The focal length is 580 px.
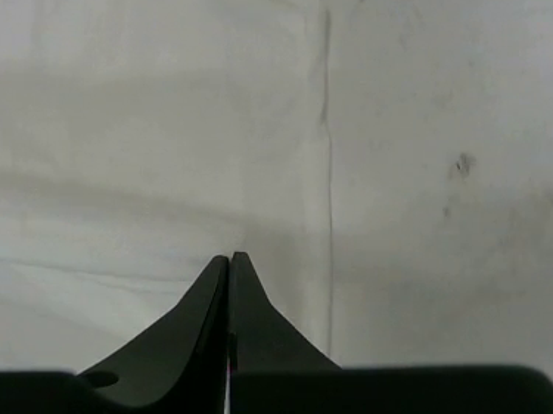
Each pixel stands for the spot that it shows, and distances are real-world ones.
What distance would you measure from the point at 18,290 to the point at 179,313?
301 mm

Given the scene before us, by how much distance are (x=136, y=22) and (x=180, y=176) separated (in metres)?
0.08

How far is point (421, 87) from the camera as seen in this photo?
0.22 m

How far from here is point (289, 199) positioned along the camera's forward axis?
0.26 metres

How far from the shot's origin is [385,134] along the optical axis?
0.23m

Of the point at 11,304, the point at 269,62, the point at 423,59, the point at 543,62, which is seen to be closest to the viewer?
the point at 543,62

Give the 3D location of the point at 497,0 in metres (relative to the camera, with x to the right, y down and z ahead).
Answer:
(0.077, -0.072, 0.203)

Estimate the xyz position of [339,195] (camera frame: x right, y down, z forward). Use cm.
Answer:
(2.6, -0.5, 24.4)

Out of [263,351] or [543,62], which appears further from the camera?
[543,62]

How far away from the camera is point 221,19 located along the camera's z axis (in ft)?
0.86

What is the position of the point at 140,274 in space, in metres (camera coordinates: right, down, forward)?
(-0.072, 0.036, 0.305)

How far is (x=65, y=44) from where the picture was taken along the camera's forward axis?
12.50 inches

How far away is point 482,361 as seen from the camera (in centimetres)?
22.3

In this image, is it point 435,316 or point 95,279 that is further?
point 95,279

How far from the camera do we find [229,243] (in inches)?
10.87

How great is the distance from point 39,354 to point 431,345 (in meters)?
0.25

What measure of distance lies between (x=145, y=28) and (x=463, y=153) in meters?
0.17

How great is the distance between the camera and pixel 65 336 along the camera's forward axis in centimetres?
34.9

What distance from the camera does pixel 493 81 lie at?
20.8cm

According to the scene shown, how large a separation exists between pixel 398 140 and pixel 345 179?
0.090ft

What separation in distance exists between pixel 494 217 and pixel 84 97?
0.722ft

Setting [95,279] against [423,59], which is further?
[95,279]

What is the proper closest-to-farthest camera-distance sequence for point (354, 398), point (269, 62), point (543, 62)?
point (354, 398) → point (543, 62) → point (269, 62)
